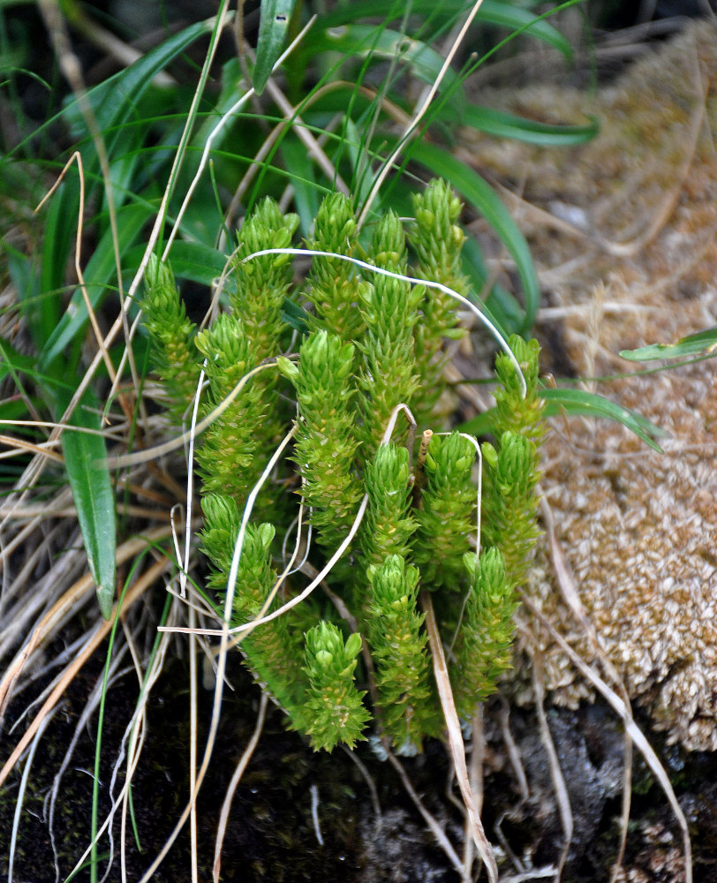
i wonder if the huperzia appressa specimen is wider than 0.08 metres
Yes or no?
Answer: no
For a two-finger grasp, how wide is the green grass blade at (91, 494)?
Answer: 0.007 metres
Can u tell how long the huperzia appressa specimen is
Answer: 0.091 metres
